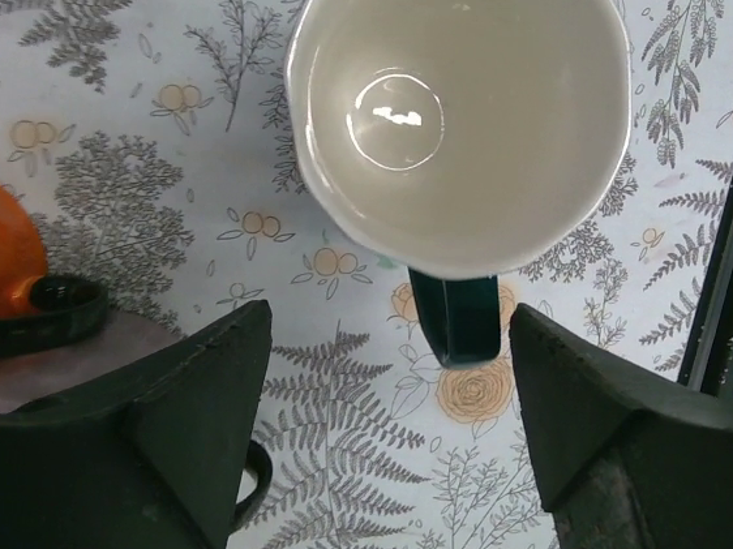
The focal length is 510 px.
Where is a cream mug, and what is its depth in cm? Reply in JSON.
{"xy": [420, 137], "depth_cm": 22.9}
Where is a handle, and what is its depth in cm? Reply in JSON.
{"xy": [458, 311], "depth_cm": 14.0}
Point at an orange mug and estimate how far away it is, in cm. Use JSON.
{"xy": [37, 300], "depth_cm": 19.5}
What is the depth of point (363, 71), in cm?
21.8
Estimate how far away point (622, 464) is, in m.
0.076
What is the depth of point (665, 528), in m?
0.067
